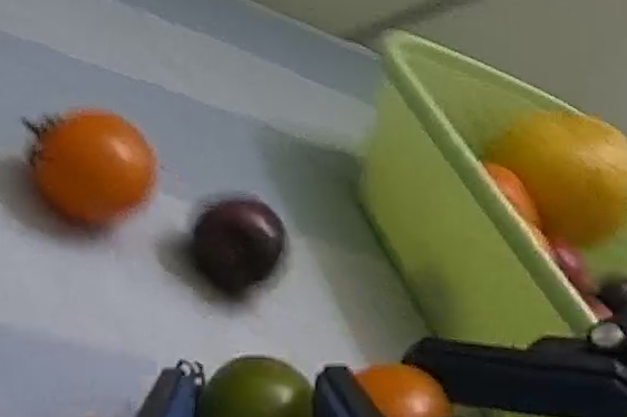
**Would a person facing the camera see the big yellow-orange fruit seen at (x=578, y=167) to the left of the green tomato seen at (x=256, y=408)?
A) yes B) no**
A

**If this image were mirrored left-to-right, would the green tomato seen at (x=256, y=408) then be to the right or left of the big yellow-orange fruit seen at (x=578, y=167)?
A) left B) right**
B

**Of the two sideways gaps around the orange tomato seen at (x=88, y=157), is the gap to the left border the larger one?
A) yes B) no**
B

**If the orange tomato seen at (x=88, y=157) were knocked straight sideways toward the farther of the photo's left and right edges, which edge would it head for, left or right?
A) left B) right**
B

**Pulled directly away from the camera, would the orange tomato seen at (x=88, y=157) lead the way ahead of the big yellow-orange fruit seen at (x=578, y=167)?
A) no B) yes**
A

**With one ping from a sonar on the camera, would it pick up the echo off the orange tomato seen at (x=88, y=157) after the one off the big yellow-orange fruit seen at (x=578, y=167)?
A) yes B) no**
B

